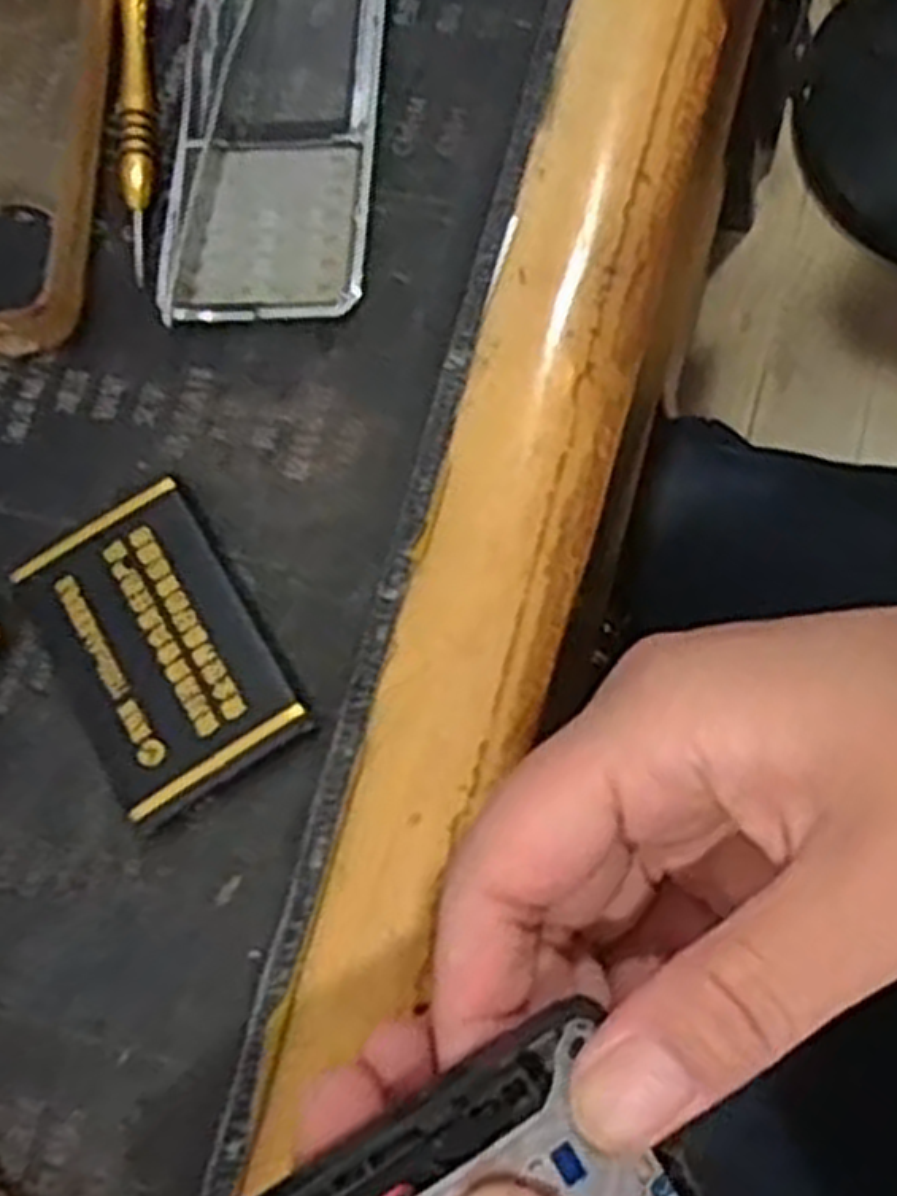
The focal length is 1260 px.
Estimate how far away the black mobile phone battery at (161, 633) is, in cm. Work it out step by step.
Edges: (83, 523), (229, 780)
True size ≈ 7.3 cm
Size in pixels = √((229 - 83)² + (780 - 523)²) = 296 px
Depth = focal length · true size / size in pixels = 1260 · 7.3 / 296 = 31.1 cm
